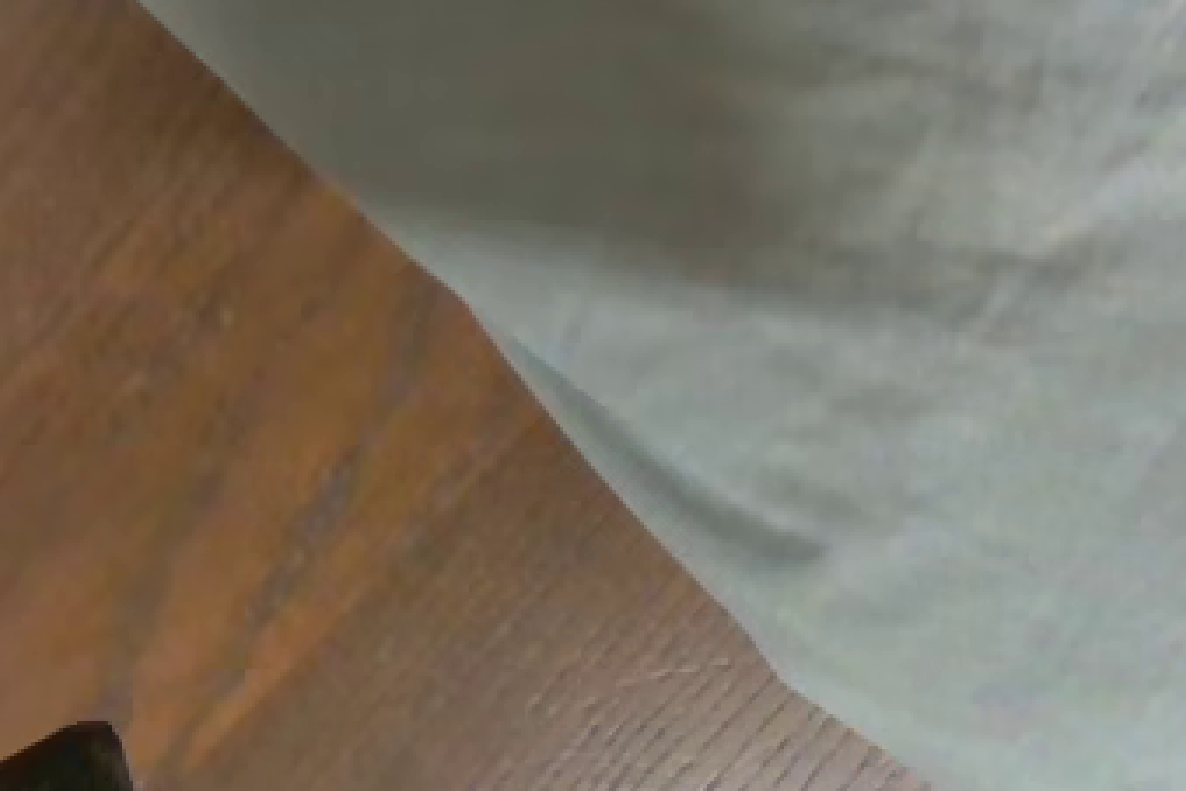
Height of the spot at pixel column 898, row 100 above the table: 4.1 centimetres
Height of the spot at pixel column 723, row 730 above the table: 0.0 centimetres
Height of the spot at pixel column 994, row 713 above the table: 3.1 centimetres
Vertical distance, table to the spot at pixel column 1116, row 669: 3.3 centimetres
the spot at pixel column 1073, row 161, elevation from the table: 3.9 centimetres
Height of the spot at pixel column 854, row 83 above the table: 4.1 centimetres
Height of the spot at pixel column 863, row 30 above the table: 4.2 centimetres
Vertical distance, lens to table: 22.9 centimetres
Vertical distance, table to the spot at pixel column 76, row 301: 0.0 centimetres
